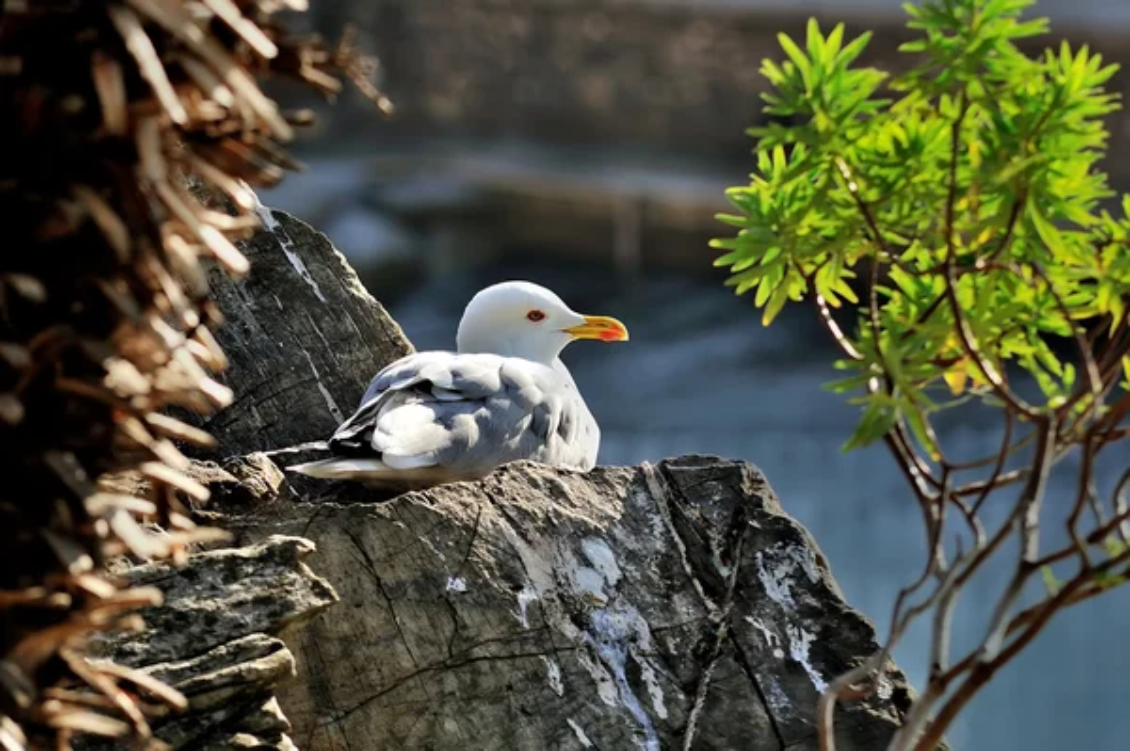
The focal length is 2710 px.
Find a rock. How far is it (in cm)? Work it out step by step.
Location: (294, 341)
Opposite edges: (270, 448), (319, 232)
Apparent size = √((319 - 270)² + (448 - 232)²) = 221 px
Physical size ≈ 24.0 cm
Depth = focal length × physical size / apparent size = 2710 × 24.0 / 221 = 294.3 cm
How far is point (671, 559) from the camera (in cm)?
267.4
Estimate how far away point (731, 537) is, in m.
2.690
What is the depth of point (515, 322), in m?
3.299
